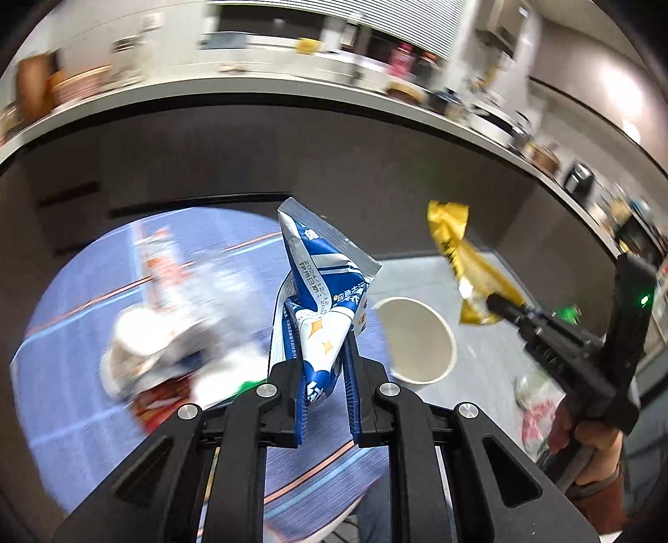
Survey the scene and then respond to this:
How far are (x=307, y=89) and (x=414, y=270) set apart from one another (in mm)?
1045

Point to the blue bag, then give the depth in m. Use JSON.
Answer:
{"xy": [323, 292], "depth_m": 0.132}

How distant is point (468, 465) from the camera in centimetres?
4.4

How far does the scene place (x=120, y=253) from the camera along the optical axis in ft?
1.037

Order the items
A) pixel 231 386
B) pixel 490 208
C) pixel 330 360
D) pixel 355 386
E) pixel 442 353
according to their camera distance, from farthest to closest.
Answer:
1. pixel 490 208
2. pixel 442 353
3. pixel 231 386
4. pixel 330 360
5. pixel 355 386

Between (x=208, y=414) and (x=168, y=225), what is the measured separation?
0.424 m

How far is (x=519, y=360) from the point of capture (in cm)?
105.7

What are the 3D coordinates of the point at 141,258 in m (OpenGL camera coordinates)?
(-0.290, 0.034, -0.322)

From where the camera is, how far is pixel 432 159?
918mm

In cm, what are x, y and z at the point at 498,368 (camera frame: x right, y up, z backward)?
(84.0, -43.3, -100.2)

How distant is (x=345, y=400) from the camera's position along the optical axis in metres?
0.255

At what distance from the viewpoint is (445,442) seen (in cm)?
6.1

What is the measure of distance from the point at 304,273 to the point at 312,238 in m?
0.019

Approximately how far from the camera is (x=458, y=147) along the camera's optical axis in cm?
89.7

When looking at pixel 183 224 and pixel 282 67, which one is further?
pixel 282 67

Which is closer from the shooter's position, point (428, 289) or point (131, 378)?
point (131, 378)

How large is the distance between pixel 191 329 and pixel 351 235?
97.3 centimetres

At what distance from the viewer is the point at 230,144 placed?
2.116ft
